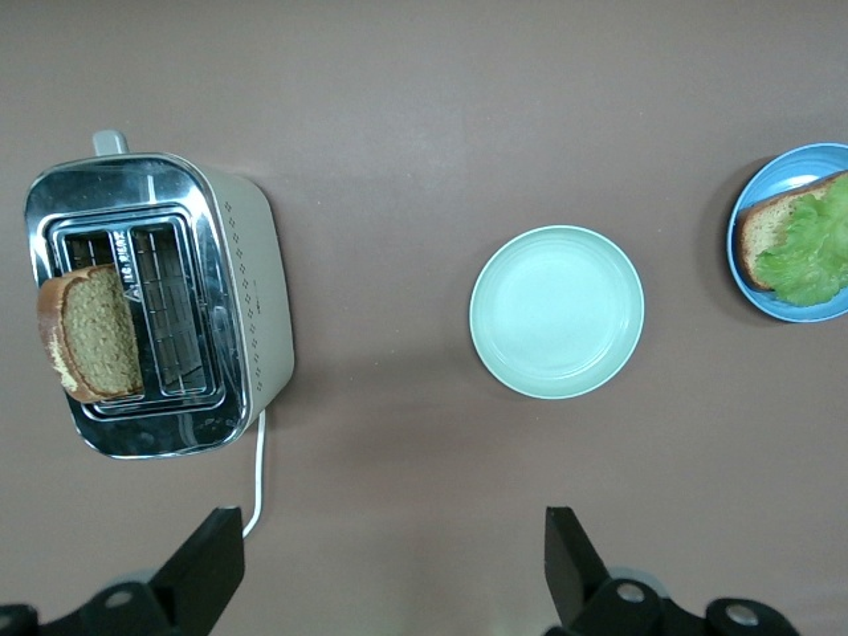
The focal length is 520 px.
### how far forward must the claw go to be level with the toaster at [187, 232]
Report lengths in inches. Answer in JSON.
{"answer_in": 9.7}

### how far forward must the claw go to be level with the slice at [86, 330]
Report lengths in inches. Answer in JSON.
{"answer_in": 8.9}

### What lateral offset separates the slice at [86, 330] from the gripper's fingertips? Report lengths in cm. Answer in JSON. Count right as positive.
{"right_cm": -25.0}

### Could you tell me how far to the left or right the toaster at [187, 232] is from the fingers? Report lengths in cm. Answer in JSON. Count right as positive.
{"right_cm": -17.9}

